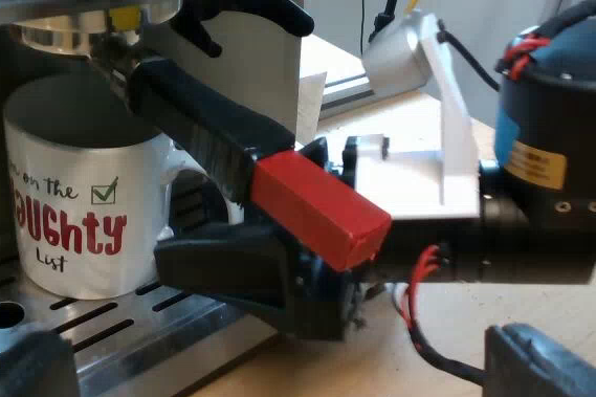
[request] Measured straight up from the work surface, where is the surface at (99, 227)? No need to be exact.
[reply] approx. 107 millimeters
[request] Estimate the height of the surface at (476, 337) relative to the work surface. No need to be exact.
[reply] approx. 0 millimeters
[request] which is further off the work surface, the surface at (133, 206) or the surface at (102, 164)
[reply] the surface at (102, 164)
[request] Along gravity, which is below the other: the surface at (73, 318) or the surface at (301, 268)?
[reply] the surface at (73, 318)
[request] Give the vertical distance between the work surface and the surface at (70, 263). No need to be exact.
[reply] approx. 82 millimeters
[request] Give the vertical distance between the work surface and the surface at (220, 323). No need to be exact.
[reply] approx. 50 millimeters
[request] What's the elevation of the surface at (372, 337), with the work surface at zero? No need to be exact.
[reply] approx. 0 millimeters
